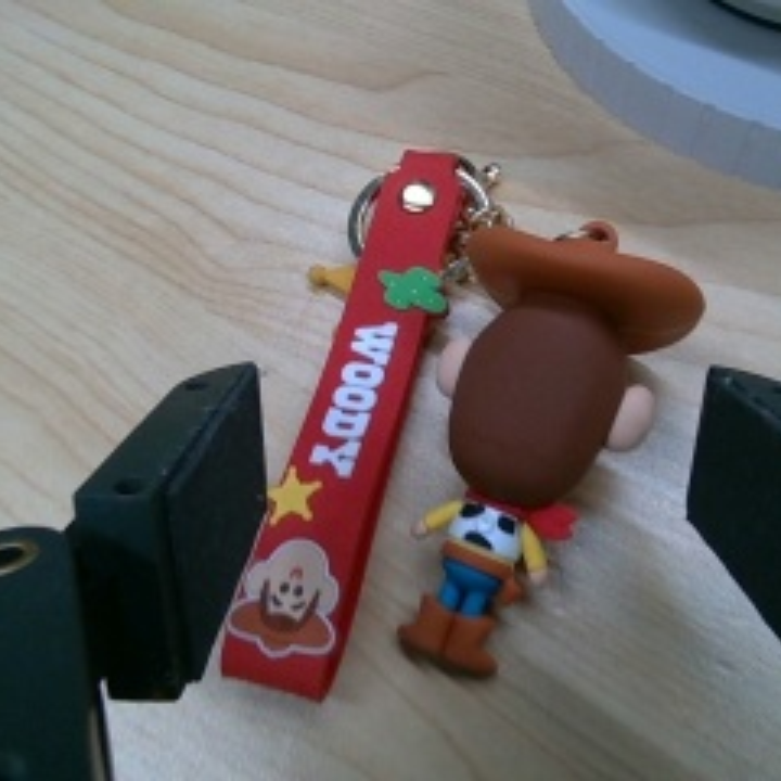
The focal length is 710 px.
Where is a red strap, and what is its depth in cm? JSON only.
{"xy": [301, 584], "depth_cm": 10.8}
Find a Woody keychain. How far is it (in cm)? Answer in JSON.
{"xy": [597, 304], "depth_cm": 11.1}
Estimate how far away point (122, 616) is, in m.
0.070
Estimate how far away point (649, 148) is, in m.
0.159
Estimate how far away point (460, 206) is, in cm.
14.8
